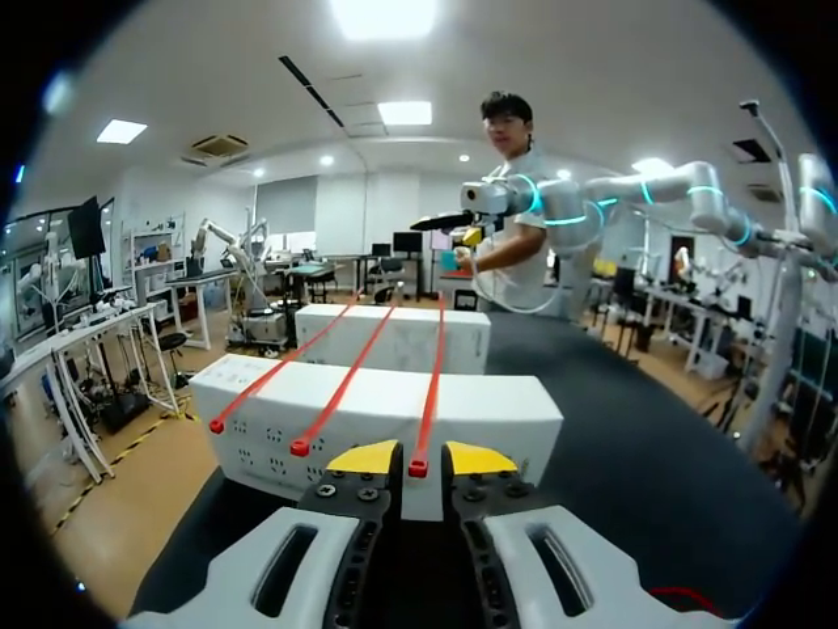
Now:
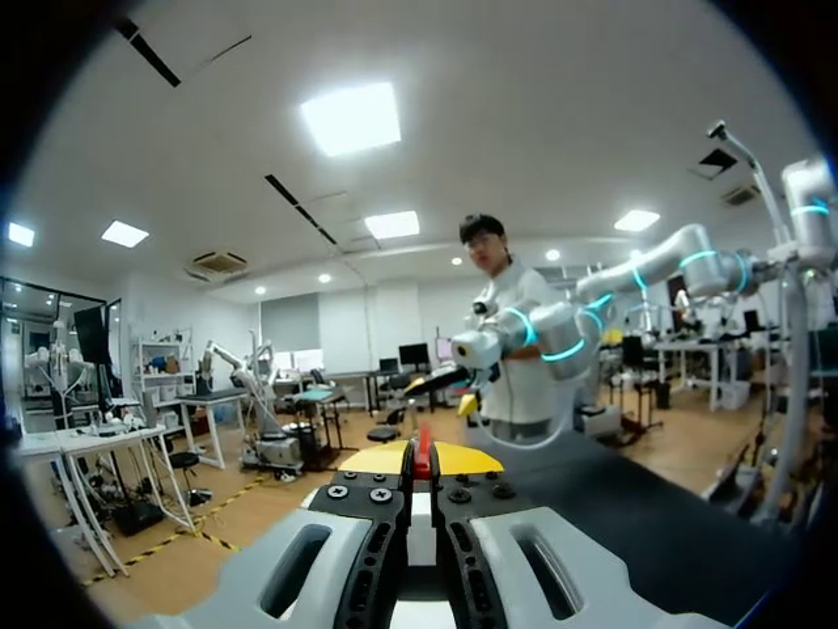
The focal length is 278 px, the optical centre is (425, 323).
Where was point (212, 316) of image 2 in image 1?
[207, 202]
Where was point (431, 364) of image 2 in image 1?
[423, 254]
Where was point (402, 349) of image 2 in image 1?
[397, 235]
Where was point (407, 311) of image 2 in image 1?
[407, 200]
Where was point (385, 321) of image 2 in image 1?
[383, 208]
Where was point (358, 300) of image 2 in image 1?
[358, 185]
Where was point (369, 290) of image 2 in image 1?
[371, 176]
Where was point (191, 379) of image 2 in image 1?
[182, 265]
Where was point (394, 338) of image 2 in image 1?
[390, 225]
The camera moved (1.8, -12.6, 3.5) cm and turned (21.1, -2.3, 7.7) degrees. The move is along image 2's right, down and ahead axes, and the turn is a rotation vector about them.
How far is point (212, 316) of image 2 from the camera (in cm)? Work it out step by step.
Match in image 1: (207, 202)
Lens distortion: too large to triangulate
Depth by eye ≈ 397.8 cm
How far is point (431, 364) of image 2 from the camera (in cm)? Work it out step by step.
Match in image 1: (423, 254)
Lens distortion: small
Corrected for the turn = (423, 254) rotated by (-21.1, 2.3, -7.7) degrees = (432, 358)
Disparity in y = 358 - 364 = -6 px, too small to triangulate
Depth by eye ≈ 469.0 cm
